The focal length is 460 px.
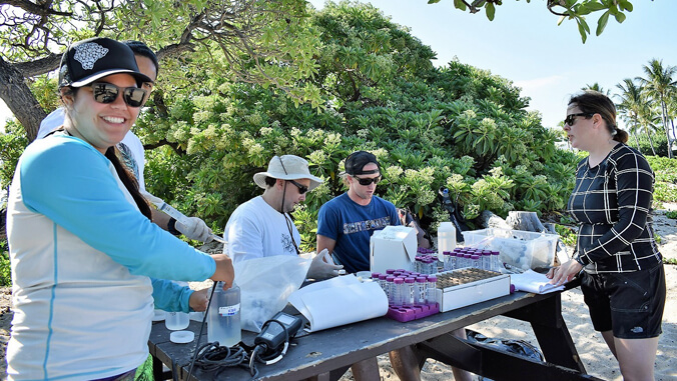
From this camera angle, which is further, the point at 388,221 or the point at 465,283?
the point at 388,221

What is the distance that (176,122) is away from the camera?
861 centimetres

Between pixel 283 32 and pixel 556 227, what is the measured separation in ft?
17.0

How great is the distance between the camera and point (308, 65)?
520 cm

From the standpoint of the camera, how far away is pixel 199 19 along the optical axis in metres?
4.88

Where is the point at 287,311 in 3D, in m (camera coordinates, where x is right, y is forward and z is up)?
(-0.22, 2.00, -0.52)

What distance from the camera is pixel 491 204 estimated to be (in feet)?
21.6

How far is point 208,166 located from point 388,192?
10.2ft

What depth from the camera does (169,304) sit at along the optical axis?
5.08 feet

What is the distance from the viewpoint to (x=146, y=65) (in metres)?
1.95

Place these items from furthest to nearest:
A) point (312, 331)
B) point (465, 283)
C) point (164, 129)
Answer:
point (164, 129)
point (465, 283)
point (312, 331)

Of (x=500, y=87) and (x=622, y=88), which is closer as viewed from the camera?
(x=500, y=87)

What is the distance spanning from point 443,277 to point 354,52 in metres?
7.39

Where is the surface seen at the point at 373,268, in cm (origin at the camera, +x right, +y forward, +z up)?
(19, 253, -43)

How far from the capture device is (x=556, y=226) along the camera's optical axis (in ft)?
24.2

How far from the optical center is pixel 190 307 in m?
1.57

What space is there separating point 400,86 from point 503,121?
2552mm

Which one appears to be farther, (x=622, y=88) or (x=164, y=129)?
(x=622, y=88)

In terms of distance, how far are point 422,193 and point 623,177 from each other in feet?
13.7

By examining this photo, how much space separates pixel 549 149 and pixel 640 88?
55.3 m

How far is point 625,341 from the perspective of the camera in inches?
89.1

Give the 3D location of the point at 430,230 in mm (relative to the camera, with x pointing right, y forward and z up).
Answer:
(1315, 6652, -575)

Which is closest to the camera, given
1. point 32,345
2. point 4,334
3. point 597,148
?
point 32,345
